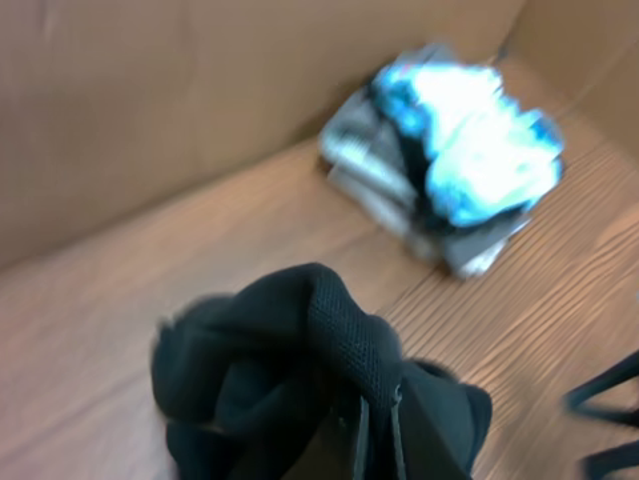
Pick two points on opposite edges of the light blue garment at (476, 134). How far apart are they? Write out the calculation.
True size: about 20.2 cm
Opposite edges: (439, 65), (516, 207)
Size in pixels = sqrt((516 - 439)^2 + (207 - 65)^2) = 162 px
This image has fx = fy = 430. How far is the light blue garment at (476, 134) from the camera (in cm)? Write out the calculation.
Distance from the camera = focal length * true size / size in pixels = 430 * 20.2 / 162 = 53.6 cm
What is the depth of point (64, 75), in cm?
32.3
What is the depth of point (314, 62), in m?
0.515
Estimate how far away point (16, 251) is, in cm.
41.7
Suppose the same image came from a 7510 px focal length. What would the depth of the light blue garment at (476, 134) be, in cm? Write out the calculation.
Distance from the camera = focal length * true size / size in pixels = 7510 * 20.2 / 162 = 936.4 cm
